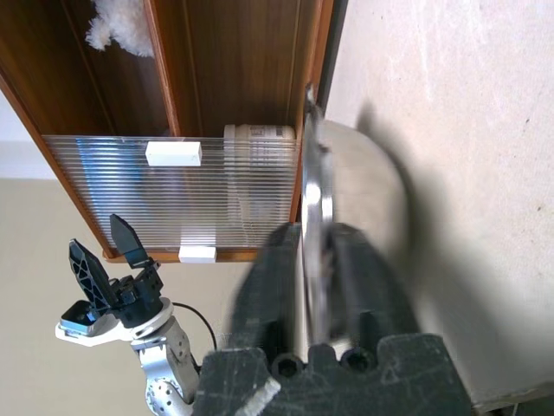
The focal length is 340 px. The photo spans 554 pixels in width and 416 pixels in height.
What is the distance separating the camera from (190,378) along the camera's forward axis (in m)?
0.423

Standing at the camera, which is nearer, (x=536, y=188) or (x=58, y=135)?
(x=536, y=188)

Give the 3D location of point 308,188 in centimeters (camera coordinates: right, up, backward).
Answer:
(1.1, 0.6, -10.3)

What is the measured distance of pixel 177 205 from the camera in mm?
550

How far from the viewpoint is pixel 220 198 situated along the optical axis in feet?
1.786

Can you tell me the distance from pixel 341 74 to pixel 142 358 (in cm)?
40.4

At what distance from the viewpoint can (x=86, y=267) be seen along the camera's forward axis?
1.120 feet

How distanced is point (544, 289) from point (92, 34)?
495 millimetres

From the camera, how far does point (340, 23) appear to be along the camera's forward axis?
14.33 inches

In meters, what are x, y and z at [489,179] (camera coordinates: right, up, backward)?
(0.076, 0.010, -0.117)

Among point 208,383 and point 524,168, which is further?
point 524,168

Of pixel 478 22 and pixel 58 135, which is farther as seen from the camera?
pixel 58 135

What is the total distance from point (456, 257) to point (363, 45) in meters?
0.213

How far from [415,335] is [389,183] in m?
0.096

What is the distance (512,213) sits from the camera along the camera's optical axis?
10.6 cm

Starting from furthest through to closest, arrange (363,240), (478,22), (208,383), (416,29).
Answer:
(416,29) → (478,22) → (363,240) → (208,383)

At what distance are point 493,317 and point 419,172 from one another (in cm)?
7.8

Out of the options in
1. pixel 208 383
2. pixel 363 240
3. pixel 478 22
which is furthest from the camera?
pixel 478 22

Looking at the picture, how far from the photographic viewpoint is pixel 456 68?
13.9cm

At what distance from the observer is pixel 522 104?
0.336 ft

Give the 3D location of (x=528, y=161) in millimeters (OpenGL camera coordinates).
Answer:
(77, 14, -99)

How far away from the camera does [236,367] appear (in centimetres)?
5.9

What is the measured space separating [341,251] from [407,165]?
114mm
